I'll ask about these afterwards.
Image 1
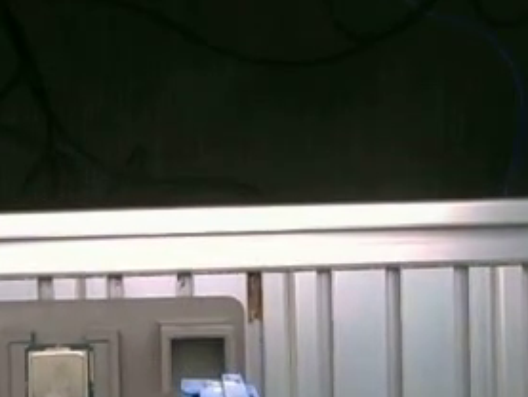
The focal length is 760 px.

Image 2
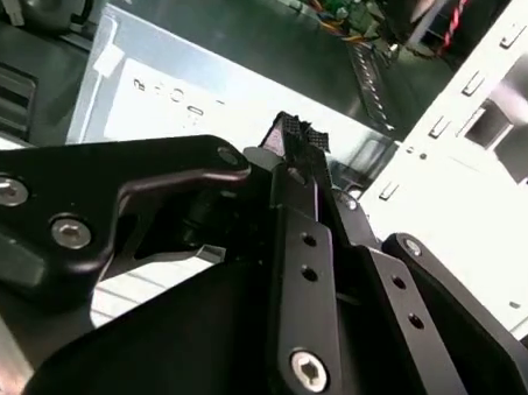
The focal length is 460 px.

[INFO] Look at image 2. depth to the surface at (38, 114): 0.26 m.
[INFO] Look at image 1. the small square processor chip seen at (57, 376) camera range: 0.39 m.
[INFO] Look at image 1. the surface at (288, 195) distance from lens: 1.30 m.
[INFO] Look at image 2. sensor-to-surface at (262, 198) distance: 0.12 m.
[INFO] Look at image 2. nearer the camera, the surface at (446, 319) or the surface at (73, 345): The surface at (73, 345).
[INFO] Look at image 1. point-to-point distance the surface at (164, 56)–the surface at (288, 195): 0.31 m.
